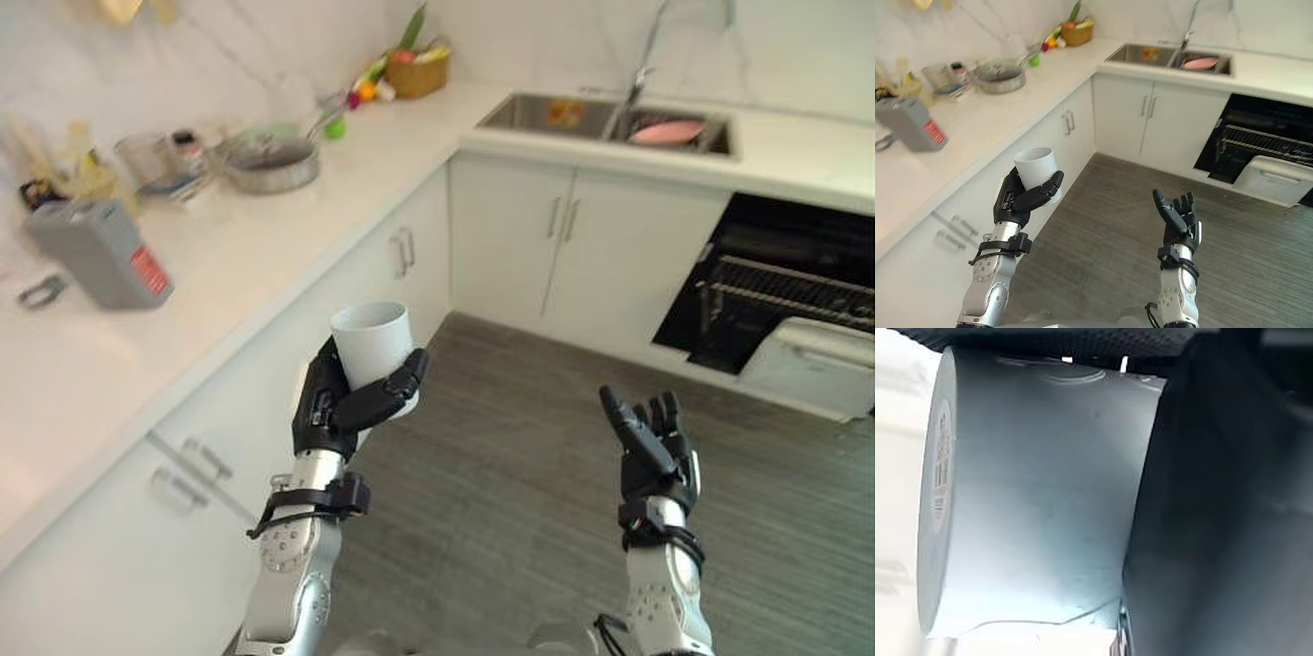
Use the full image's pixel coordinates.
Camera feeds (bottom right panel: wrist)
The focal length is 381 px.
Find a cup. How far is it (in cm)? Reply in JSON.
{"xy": [1029, 506], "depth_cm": 7.4}
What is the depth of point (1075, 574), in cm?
7.5
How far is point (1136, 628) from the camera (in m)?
0.066
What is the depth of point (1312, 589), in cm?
4.5
